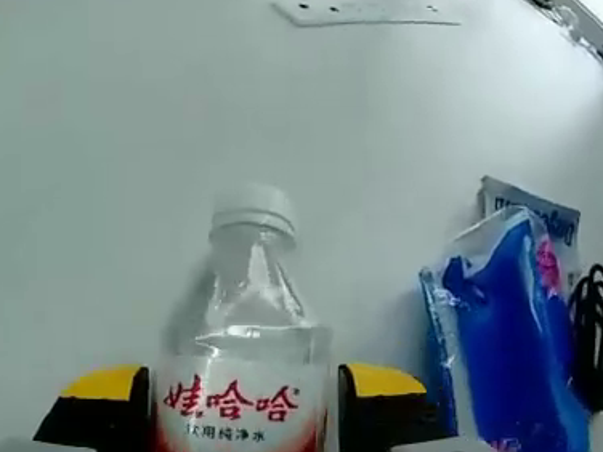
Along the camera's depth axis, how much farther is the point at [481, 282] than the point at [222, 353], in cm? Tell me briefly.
That's about 6.2 centimetres.

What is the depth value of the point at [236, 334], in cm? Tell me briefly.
Maybe 8.6 centimetres.

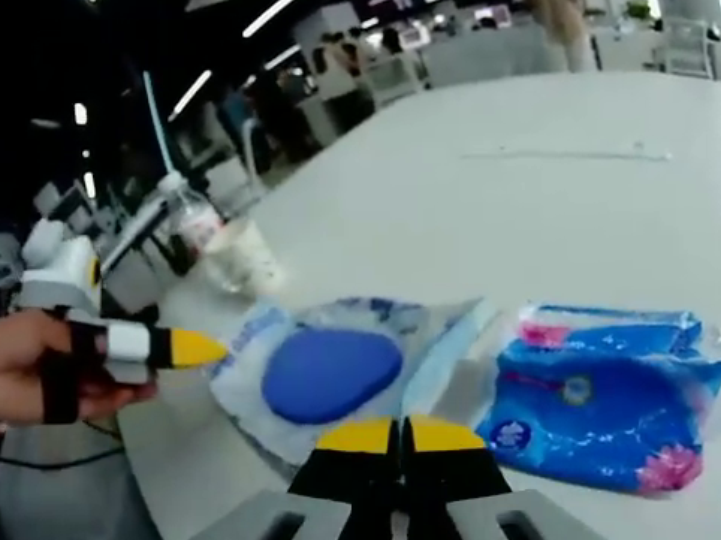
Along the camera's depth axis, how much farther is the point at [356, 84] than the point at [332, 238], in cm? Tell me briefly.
That's about 263.7 centimetres.

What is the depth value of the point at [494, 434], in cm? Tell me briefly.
Maybe 13.8 centimetres.

